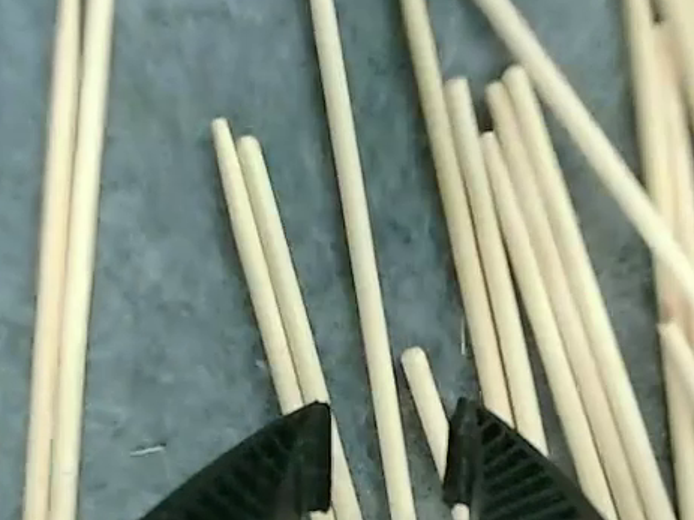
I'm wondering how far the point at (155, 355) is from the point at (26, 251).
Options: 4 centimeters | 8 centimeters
4 centimeters
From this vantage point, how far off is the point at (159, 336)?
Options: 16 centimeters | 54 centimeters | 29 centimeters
16 centimeters
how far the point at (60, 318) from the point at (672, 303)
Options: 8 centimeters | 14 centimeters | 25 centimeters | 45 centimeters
14 centimeters
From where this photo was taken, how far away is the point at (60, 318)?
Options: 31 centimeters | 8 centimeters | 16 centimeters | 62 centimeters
16 centimeters
